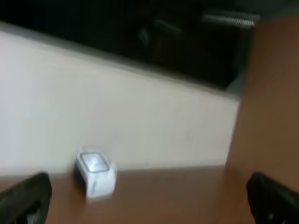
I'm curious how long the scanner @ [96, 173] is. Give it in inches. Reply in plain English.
Maybe 5.2 in.
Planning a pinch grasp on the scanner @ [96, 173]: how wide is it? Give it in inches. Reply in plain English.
Just about 3.6 in.
